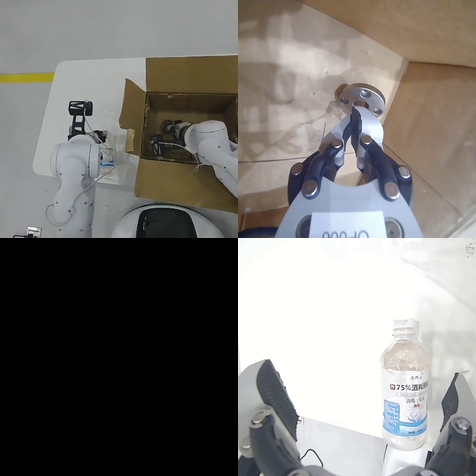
### Which is at less depth: the surface at x=352, y=321 or the surface at x=437, y=276?
The surface at x=437, y=276 is closest.

### Which is at less depth: the surface at x=289, y=298 or the surface at x=246, y=358?
The surface at x=289, y=298 is closest.

### Which is at less depth: the surface at x=380, y=309 or the surface at x=311, y=368?
The surface at x=380, y=309 is closest.

### Depth of the surface at x=268, y=297 from the viewer (cm)? No need to be exact.
Close to 33 cm.

